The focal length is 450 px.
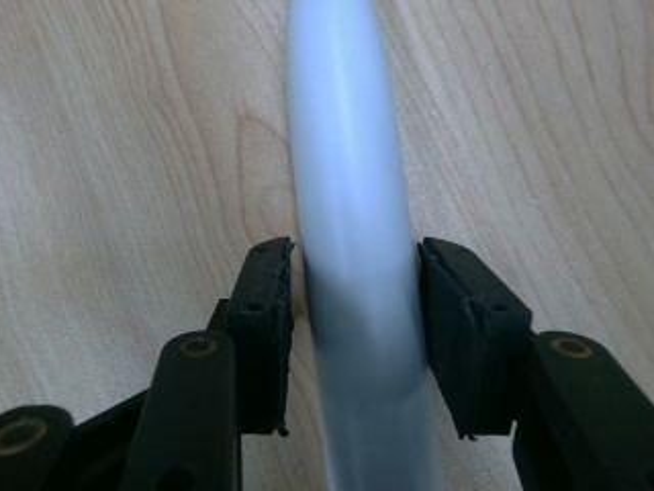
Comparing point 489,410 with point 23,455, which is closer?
point 23,455

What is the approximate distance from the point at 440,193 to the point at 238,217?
5.2 cm

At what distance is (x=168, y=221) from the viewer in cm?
11.4

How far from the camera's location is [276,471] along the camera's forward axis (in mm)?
111

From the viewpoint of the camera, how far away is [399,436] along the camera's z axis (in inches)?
3.35

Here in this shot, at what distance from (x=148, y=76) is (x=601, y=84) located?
117mm

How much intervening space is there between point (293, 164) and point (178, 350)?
0.06 meters

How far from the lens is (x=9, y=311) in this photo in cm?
11.4

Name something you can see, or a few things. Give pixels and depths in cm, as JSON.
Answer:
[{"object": "white handle", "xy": [352, 154], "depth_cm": 8.7}]

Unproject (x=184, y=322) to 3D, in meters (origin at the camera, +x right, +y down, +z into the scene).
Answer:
(-0.036, 0.020, 0.113)

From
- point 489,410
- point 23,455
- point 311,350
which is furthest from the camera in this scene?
point 311,350

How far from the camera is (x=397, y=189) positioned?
9.0cm

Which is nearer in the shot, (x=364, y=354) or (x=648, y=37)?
(x=364, y=354)

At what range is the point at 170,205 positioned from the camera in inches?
4.50

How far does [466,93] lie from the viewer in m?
0.11

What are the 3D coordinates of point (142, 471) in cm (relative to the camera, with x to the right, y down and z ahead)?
(-2.0, 2.4, 4.7)

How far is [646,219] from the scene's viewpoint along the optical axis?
4.39 inches

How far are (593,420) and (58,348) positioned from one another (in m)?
0.12
